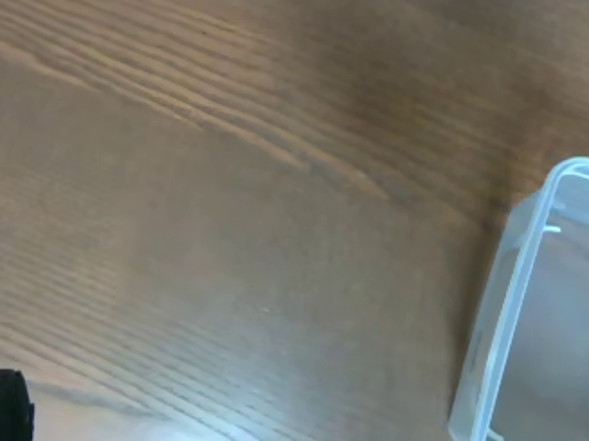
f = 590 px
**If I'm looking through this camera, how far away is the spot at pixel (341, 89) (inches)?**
~16.0 inches.

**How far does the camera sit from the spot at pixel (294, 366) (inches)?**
~15.1 inches.

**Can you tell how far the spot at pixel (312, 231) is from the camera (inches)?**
~15.5 inches.

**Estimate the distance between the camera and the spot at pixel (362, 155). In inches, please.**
~15.7 inches.

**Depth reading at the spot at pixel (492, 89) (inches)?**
~15.9 inches.

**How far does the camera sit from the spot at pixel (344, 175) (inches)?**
~15.7 inches.

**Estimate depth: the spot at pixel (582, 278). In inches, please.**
~15.1 inches.

